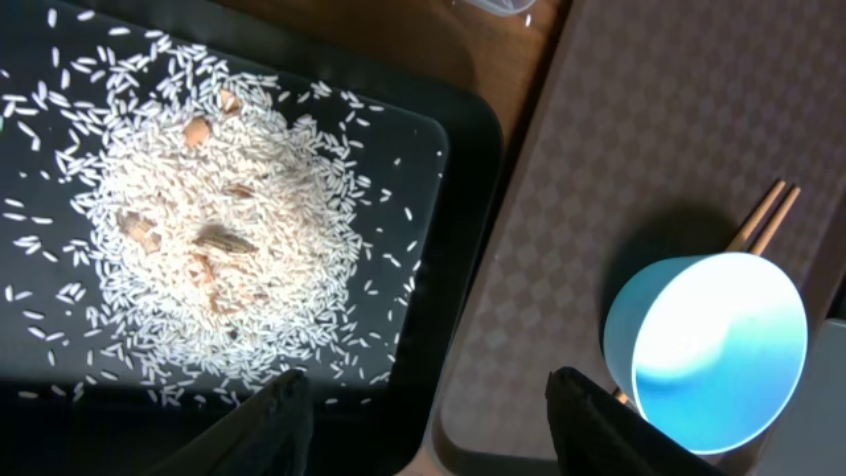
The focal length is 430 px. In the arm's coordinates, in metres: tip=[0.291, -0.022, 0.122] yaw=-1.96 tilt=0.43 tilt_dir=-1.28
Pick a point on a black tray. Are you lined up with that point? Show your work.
Black tray: pixel (103, 438)
Where the gripper would land: (338, 259)
Error right in the image ≈ -0.106 m
Error up in the image ≈ -0.071 m
Image right, in the arm's axes = (cos(yaw), sin(yaw)) = (cos(-1.96), sin(-1.96)) = (-0.379, -0.925)
Image up, in the arm's axes = (-sin(yaw), cos(yaw)) = (0.925, -0.379)
Move = error right × image right + error up × image up = -0.106 × (-0.379, -0.925) + (-0.071) × (0.925, -0.379) = (-0.026, 0.125) m
Goal = tip + move = (0.291, -0.022) + (-0.026, 0.125) = (0.265, 0.103) m
Length of the move = √((-0.026)² + 0.125²) = 0.128 m
Lined up (within 0.02 m)? 0.128 ≥ 0.02, so no
